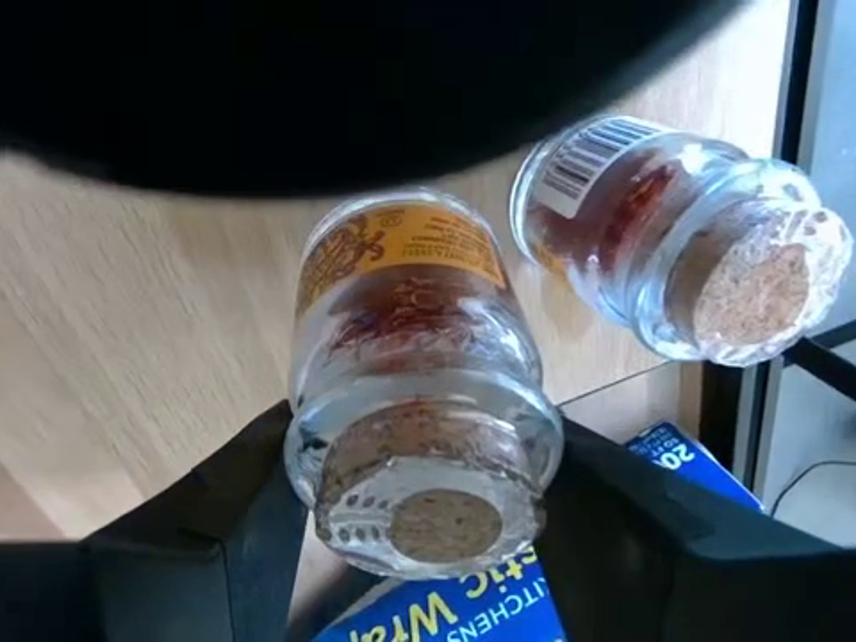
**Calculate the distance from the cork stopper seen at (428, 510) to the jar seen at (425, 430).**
1.1 centimeters

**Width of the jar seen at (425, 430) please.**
3.5 centimeters

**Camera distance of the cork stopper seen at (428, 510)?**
7.2 centimeters

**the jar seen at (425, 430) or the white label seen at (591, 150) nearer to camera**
the jar

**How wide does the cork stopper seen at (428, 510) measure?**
2.6 centimeters

